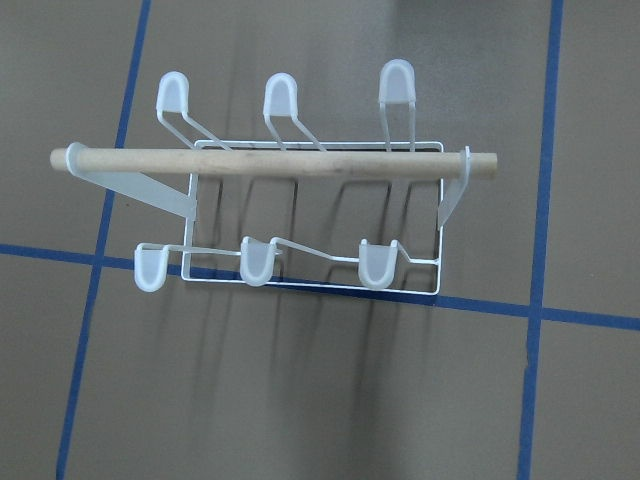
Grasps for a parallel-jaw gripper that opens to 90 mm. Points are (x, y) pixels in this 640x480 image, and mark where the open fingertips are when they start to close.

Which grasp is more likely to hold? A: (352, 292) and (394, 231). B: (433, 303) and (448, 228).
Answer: A

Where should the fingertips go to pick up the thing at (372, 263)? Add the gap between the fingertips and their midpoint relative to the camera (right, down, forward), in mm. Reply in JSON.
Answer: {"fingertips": [[344, 262], [412, 272]], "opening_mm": 41, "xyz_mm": [34, 17, 278]}

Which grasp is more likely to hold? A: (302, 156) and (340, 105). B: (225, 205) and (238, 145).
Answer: B

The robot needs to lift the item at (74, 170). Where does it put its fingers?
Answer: [[263, 203], [275, 145]]

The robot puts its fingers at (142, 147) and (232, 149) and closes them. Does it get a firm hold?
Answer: No

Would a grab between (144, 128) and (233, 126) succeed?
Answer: Yes

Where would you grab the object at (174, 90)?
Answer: [[160, 143], [214, 83]]

